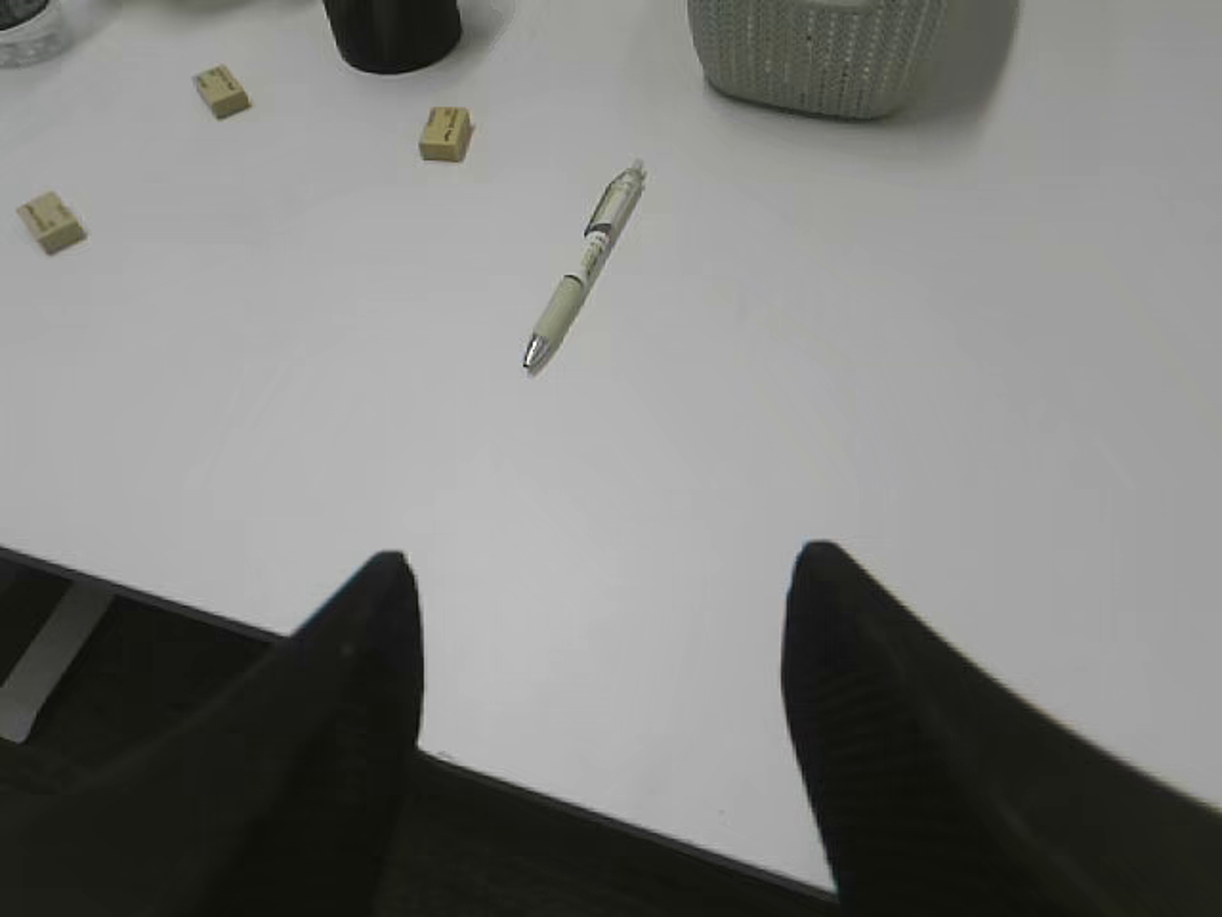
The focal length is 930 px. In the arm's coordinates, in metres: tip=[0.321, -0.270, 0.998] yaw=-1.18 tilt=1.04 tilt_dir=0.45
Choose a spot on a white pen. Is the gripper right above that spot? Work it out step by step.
White pen: at (621, 195)
Where the gripper would land: (666, 894)
Offset right in the picture ≈ -0.006 m
Offset up in the picture ≈ 0.319 m
Picture right, in the arm's axes = (cos(yaw), sin(yaw)) = (cos(-1.18), sin(-1.18)) = (0.381, -0.925)
Picture up, in the arm's axes = (-sin(yaw), cos(yaw)) = (0.925, 0.381)
Move = offset right × picture right + offset up × picture up = -0.006 × (0.381, -0.925) + 0.319 × (0.925, 0.381) = (0.293, 0.127) m
New position = tip + move = (0.321, -0.270) + (0.293, 0.127) = (0.614, -0.143) m
Length of the move = √(0.293² + 0.127²) = 0.319 m
Lined up (within 0.02 m)? 0.319 ≥ 0.02, so no
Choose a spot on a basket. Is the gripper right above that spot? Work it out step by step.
Basket: at (842, 58)
Where the gripper would land: (666, 894)
Offset right in the picture ≈ 0.108 m
Offset up in the picture ≈ 0.363 m
Picture right, in the arm's axes = (cos(yaw), sin(yaw)) = (cos(-1.18), sin(-1.18)) = (0.381, -0.925)
Picture up, in the arm's axes = (-sin(yaw), cos(yaw)) = (0.925, 0.381)
Move = offset right × picture right + offset up × picture up = 0.108 × (0.381, -0.925) + 0.363 × (0.925, 0.381) = (0.377, 0.038) m
New position = tip + move = (0.321, -0.270) + (0.377, 0.038) = (0.698, -0.232) m
Length of the move = √(0.377² + 0.038²) = 0.379 m
Lined up (within 0.02 m)? 0.379 ≥ 0.02, so no
